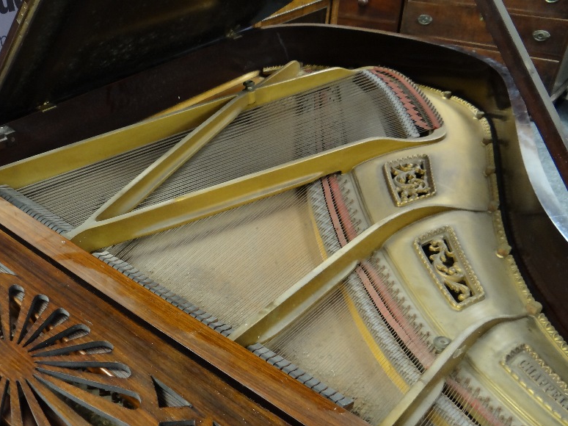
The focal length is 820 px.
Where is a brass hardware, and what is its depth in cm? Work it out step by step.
Position in the image: (449, 267)
Edge pixels: (428, 232), (471, 303)
Size in the image = √((471 - 428)² + (303 - 232)²) = 83 px
Real size ≈ 16.8 cm
Depth = focal length · real size / size in the image = 820 · 16.8 / 83 = 166.0 cm
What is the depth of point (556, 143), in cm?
144.4
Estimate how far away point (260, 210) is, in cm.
188.4
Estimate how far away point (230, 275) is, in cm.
171.8
